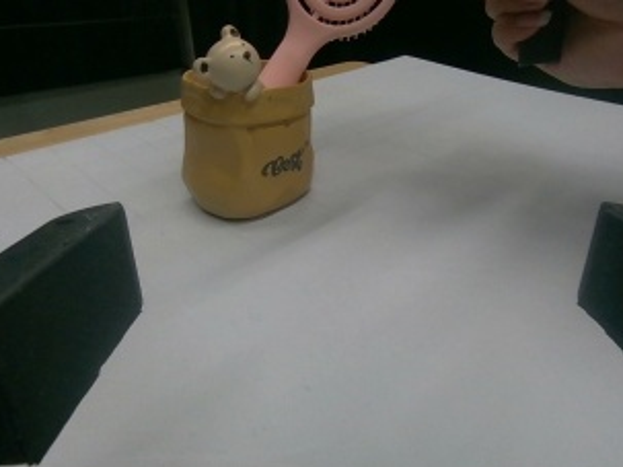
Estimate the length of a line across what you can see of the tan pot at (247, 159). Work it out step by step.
Real size ≈ 7.3 cm
Edges: (186, 145), (309, 145)
Size in pixels = 309 - 186 = 123 px
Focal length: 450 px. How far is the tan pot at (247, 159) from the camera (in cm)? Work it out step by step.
Distance = focal length × real size / size in pixels = 450 × 7.3 / 123 = 26.7 cm
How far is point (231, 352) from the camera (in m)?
0.189
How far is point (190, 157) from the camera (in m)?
0.267
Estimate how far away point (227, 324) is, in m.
0.204
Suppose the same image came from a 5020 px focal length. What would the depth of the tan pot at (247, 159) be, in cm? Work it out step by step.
Distance = focal length × real size / size in pixels = 5020 × 7.3 / 123 = 297.9 cm
